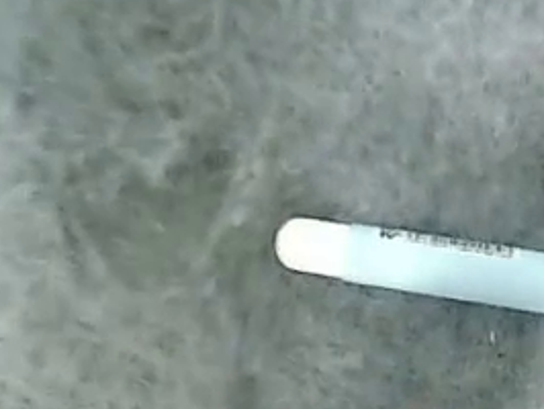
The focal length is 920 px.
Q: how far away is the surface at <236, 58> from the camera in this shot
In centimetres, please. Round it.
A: 20 centimetres
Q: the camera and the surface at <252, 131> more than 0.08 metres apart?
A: yep
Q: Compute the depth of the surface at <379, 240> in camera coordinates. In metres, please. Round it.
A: 0.19 metres
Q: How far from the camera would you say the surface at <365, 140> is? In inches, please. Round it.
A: 8 inches
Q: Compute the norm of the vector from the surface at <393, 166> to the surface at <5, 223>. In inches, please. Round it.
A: 4 inches
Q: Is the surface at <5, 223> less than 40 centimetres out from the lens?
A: yep
